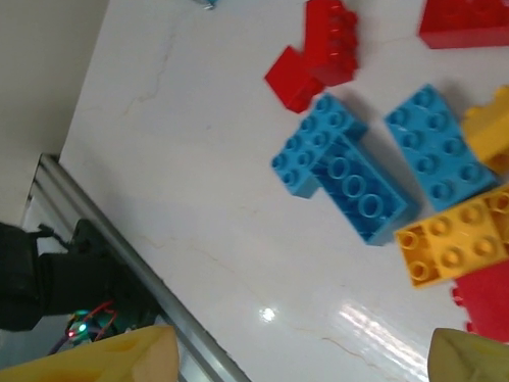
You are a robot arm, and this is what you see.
Prompt: Which side would I find the loose legos on relative to my fingers, left or right?
1: right
2: left
Response: 1

Prompt: How far away along the pointing direction is the loose legos from the gripper fingertips?
1: 29 millimetres
2: 60 millimetres
3: 14 millimetres
4: 125 millimetres
Response: 4

